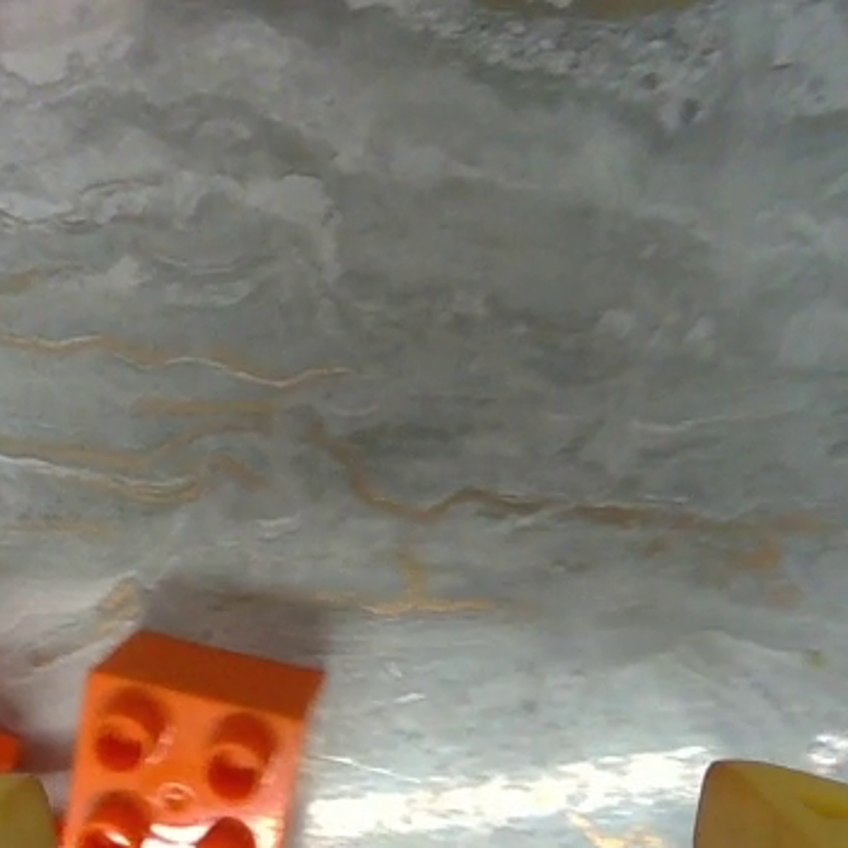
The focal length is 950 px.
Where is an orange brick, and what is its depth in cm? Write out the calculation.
Pixel: (194, 725)
Opposite edges: (71, 800), (284, 843)
Apparent size = sqrt((284 - 71)**2 + (843 - 800)**2) = 217 px
True size ~ 3.1 cm
Distance from the camera = focal length * true size / apparent size = 950 * 3.1 / 217 = 13.6 cm
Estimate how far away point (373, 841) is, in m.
0.150
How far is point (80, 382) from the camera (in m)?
0.147
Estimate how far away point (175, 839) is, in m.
0.134
